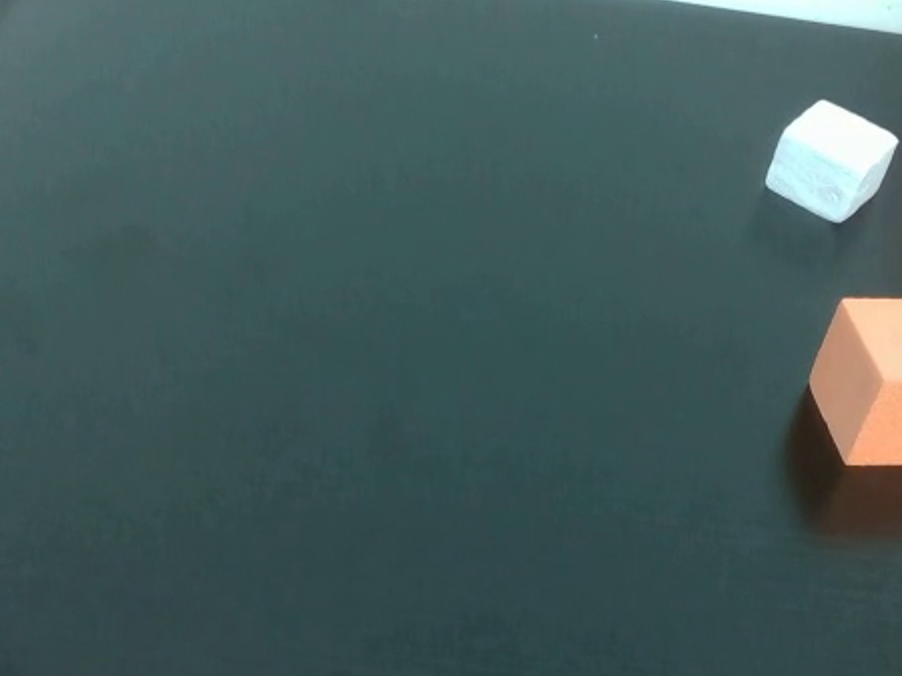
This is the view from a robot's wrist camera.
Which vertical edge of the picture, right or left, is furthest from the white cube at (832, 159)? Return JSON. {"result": "left"}
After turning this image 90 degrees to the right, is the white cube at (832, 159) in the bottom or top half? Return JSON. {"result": "bottom"}
